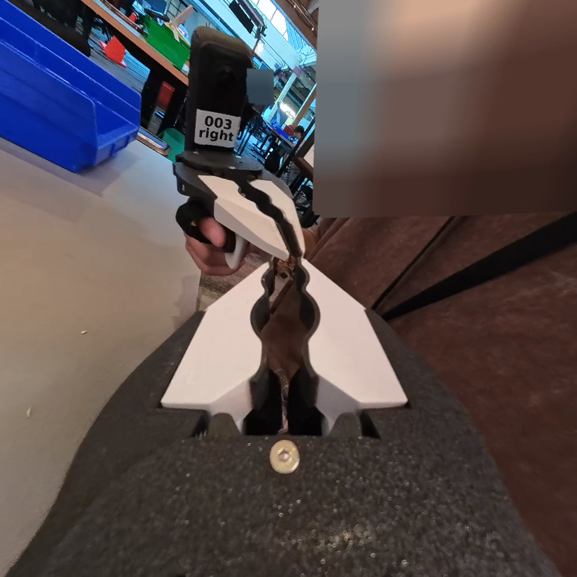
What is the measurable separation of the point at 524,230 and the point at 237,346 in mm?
179

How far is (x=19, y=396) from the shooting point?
15.1 centimetres

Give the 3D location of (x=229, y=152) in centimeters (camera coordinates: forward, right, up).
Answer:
(24.3, -5.9, 13.7)

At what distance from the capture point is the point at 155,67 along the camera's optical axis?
1285 millimetres

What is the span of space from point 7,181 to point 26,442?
10.84 inches

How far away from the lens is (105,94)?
423 millimetres

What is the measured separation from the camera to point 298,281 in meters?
0.127

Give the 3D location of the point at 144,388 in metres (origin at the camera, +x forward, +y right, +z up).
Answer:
(0.067, -0.040, -0.028)

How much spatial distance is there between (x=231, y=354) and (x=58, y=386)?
171 mm

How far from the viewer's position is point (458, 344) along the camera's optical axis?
0.503 feet

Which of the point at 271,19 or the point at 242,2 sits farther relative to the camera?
the point at 271,19

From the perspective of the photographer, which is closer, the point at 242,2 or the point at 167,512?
the point at 167,512

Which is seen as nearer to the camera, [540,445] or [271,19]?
[540,445]

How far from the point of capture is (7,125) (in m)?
0.290

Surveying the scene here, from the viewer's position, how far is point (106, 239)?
28.5cm

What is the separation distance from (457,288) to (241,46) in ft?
0.765

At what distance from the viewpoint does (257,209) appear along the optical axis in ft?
0.532
